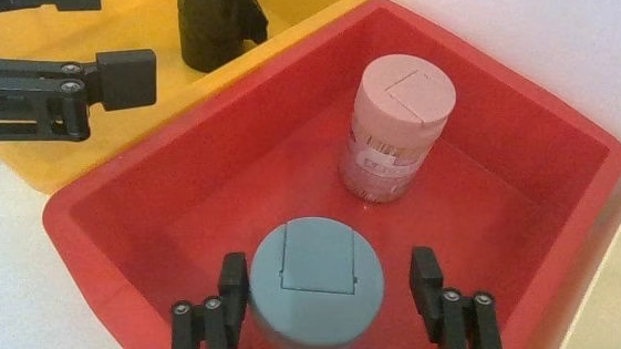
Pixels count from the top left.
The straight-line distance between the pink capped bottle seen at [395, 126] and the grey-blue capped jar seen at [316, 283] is 4 in.
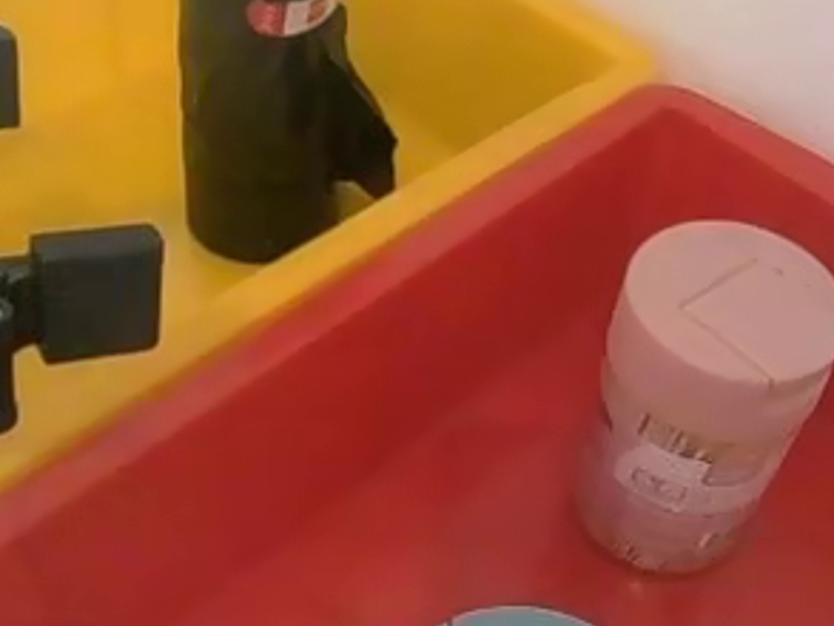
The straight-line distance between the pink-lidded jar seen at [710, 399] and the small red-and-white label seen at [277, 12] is 6 in.
